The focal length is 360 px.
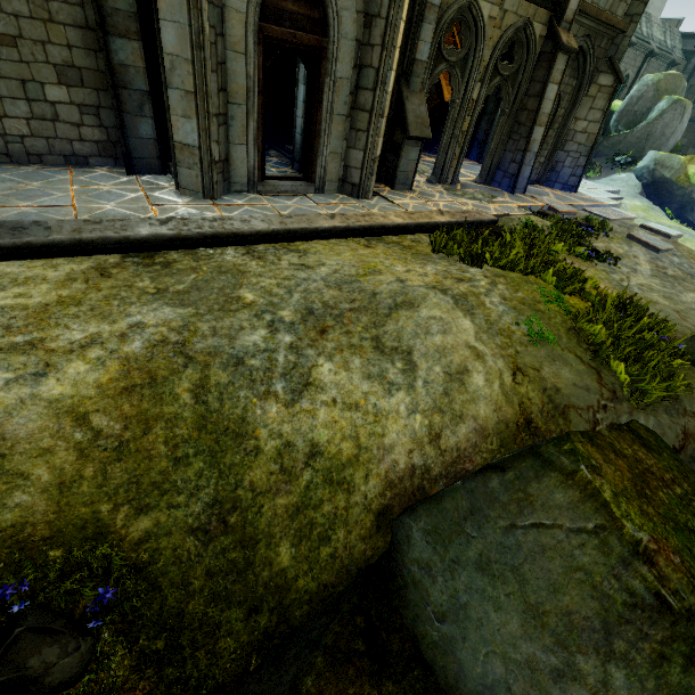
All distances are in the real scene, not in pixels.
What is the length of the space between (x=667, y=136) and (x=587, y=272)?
1772 centimetres

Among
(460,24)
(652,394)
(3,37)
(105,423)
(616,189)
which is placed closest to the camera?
(105,423)

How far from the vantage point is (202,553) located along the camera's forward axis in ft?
10.6

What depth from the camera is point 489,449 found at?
3.94 m

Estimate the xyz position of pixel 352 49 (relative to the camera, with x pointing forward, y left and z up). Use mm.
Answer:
(7314, -110, 5929)

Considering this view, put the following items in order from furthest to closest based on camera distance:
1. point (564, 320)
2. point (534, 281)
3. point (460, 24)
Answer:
1. point (460, 24)
2. point (534, 281)
3. point (564, 320)

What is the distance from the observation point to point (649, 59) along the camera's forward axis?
25.2 m

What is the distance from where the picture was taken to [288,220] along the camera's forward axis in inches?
263

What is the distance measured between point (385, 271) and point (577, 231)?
7314 millimetres

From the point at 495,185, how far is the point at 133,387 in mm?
13132

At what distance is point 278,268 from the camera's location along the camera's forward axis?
549cm

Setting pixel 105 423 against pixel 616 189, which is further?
pixel 616 189

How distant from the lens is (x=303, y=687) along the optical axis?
2.87 meters

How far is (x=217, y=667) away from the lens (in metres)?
3.17

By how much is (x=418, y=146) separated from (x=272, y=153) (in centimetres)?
462

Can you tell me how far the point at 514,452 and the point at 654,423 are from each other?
2.59 meters

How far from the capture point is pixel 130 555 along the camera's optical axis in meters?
2.97

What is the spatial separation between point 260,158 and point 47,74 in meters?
3.91

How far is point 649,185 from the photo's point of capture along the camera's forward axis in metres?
18.1

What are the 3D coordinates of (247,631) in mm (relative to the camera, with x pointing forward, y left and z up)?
(3325, 908, -2600)

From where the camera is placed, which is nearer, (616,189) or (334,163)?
(334,163)

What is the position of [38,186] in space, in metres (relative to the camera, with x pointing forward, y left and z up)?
(6.39, 5.31, 2.77)
